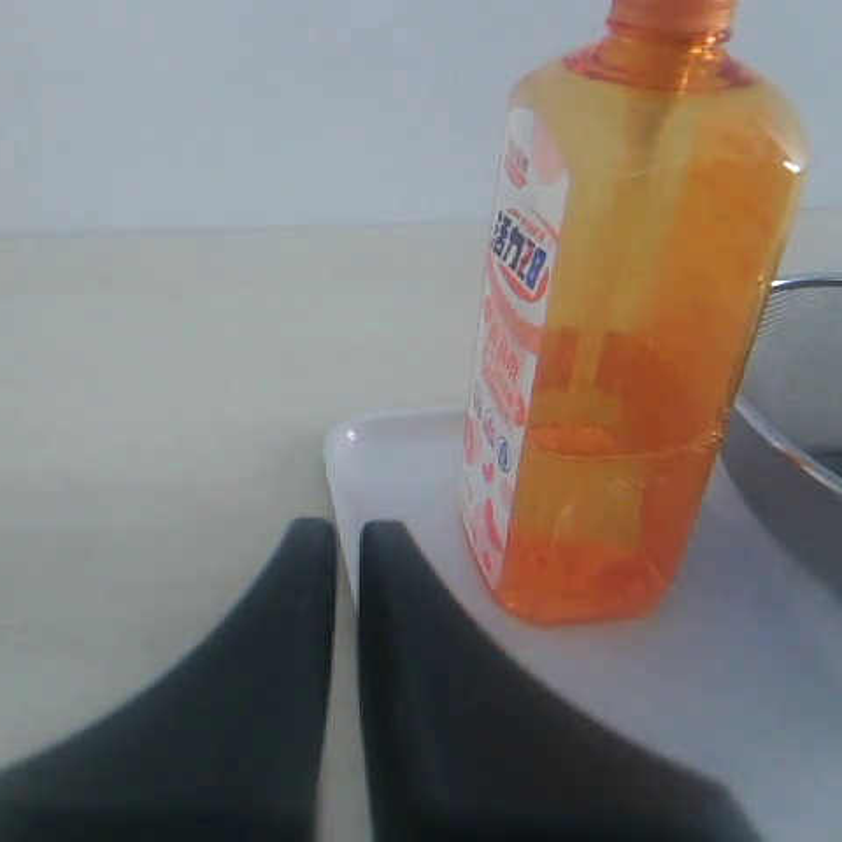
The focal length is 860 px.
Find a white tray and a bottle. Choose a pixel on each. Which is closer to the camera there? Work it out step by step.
White tray: at (756, 683), depth ≈ 33.3 cm
Bottle: at (655, 156), depth ≈ 24.9 cm
Depths: 24.9 < 33.3
Answer: bottle
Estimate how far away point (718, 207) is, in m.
0.256
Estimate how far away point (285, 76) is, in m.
0.622
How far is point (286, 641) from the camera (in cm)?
8.3
